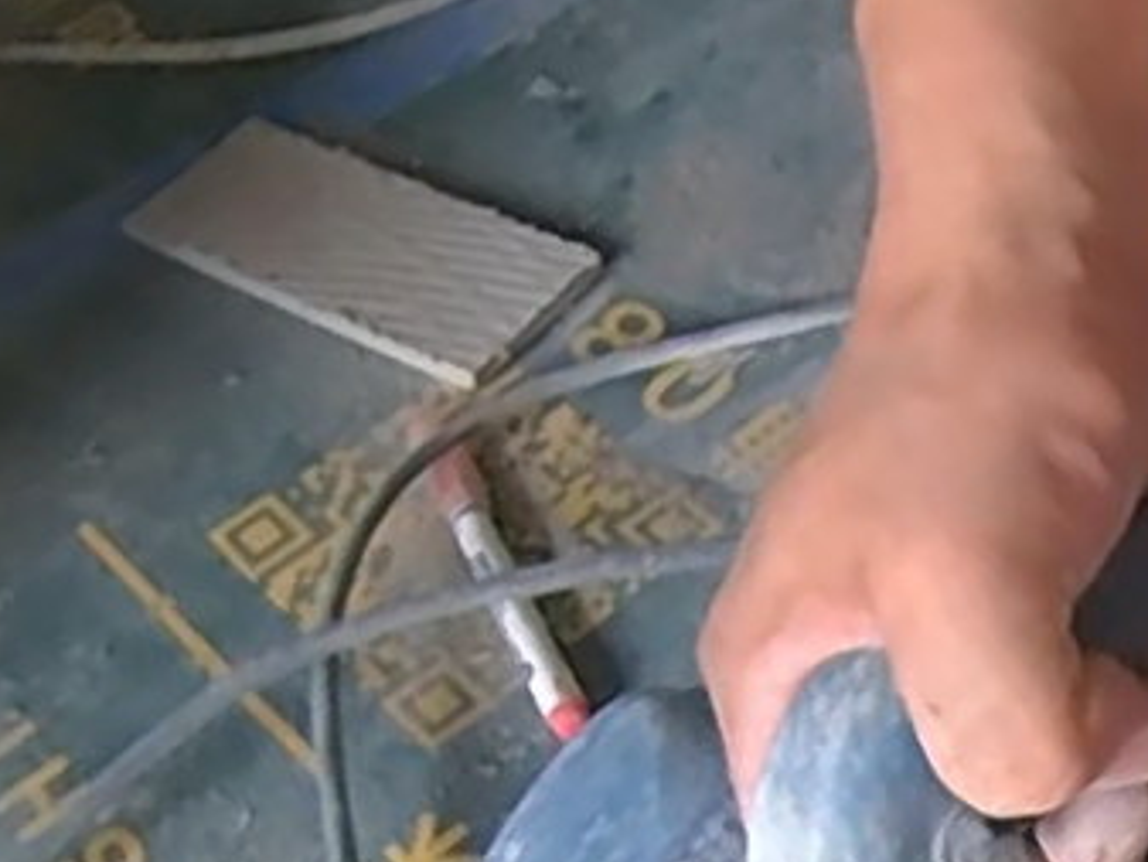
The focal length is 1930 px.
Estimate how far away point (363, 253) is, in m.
0.67
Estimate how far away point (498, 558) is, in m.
0.57
